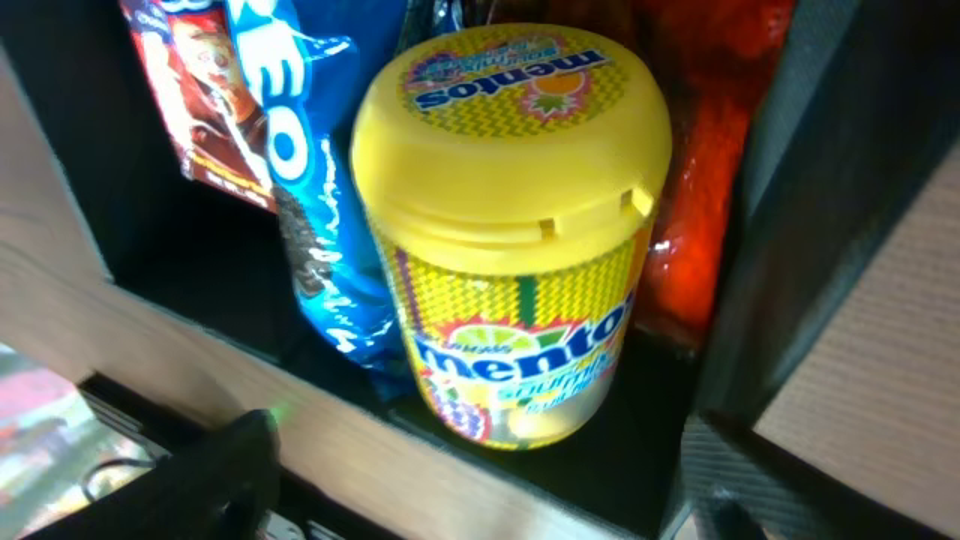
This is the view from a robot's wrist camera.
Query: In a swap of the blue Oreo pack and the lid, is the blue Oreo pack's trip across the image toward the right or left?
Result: Right.
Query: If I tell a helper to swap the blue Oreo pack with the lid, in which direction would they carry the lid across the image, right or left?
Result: Left.
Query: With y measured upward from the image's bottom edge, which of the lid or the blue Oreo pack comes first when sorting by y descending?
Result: The blue Oreo pack.
